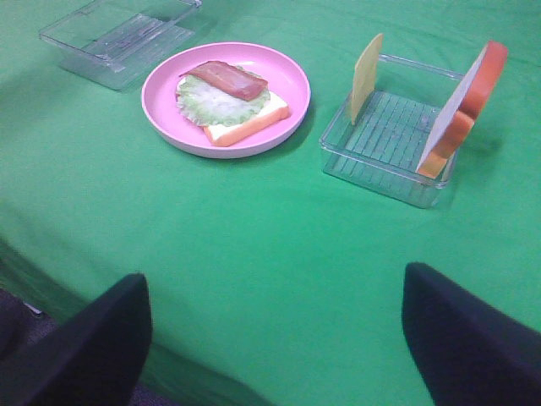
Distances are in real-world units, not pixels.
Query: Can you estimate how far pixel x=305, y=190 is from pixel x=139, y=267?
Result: My estimate is 184 mm.
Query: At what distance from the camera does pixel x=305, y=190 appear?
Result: Its depth is about 453 mm.
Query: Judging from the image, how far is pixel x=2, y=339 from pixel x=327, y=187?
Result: Straight line: 992 mm.
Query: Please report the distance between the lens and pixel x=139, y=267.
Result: It's 392 mm away.
